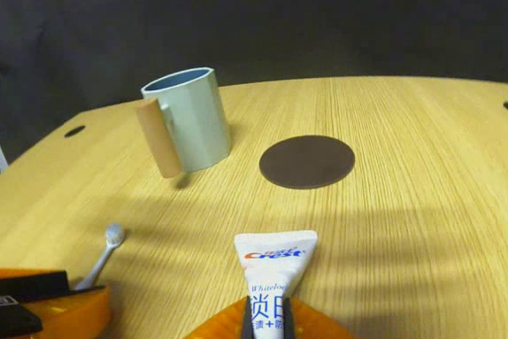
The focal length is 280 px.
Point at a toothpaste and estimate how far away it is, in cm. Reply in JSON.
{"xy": [275, 252], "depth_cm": 16.2}
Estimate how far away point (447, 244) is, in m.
0.164
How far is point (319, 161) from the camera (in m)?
0.265
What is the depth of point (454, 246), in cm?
16.1
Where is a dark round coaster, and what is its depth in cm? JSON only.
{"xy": [307, 162], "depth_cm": 26.6}
